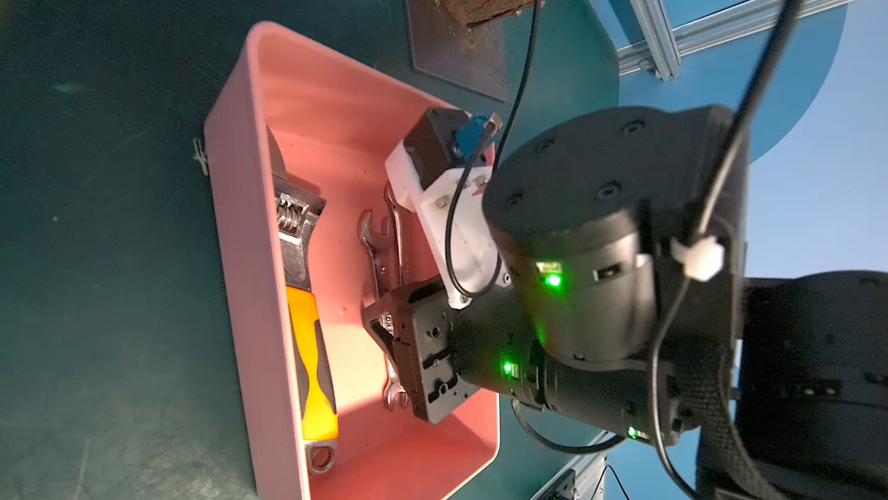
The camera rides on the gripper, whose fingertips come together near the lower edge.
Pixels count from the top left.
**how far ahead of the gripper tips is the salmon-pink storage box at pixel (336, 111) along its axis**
6.2in

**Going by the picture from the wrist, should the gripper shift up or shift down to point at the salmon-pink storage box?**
up

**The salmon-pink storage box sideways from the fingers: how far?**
3.1in to the left

